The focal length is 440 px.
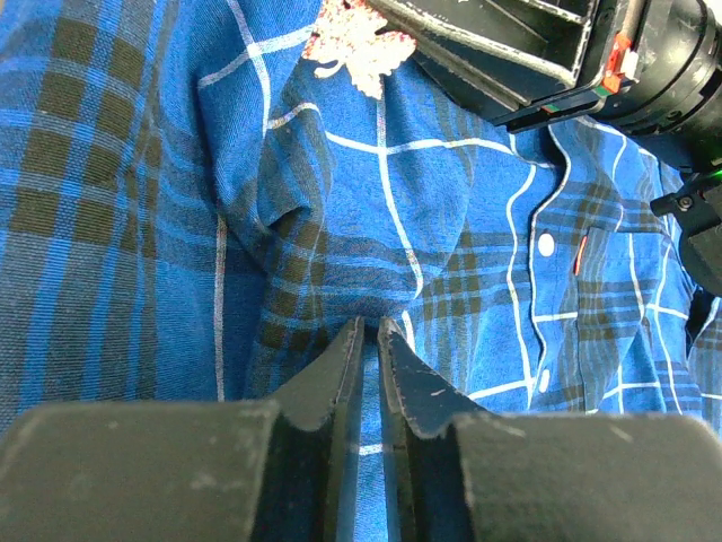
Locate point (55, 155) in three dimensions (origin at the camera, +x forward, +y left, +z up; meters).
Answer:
(0.075, 0.053, 0.020)

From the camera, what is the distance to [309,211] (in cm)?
13.2

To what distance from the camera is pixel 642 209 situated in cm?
33.3

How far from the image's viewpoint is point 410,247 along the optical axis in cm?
16.4

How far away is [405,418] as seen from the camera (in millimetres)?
69

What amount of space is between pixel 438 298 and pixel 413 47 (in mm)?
99

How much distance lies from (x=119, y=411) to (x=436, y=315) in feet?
0.546

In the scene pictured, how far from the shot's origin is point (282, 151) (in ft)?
0.436

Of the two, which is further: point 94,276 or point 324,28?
point 324,28

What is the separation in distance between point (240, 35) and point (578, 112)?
130 mm

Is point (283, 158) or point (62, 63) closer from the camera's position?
point (62, 63)

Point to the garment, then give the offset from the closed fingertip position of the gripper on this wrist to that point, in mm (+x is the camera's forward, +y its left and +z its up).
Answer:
[372,203], offset (9, -1, 43)

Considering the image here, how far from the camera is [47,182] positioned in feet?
0.244

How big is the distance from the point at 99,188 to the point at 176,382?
0.155ft

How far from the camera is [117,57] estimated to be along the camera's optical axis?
0.265ft

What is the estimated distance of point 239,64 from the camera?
0.112 m

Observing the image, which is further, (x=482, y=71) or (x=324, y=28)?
(x=482, y=71)

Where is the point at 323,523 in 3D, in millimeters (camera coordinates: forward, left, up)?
(69, 7, -40)
